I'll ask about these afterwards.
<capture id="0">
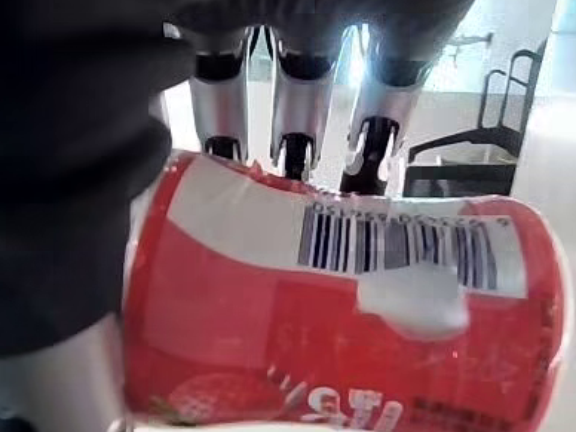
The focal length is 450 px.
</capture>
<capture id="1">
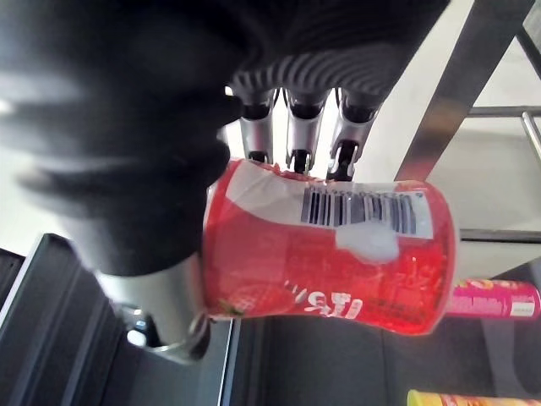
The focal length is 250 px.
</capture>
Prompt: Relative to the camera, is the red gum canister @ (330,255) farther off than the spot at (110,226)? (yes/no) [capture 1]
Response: yes

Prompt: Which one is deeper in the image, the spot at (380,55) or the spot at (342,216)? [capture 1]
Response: the spot at (342,216)

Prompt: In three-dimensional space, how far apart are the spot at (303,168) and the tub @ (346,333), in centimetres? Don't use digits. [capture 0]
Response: nine centimetres

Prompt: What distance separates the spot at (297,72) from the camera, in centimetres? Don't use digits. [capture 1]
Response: seven centimetres

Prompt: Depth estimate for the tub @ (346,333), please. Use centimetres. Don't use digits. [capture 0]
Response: nine centimetres

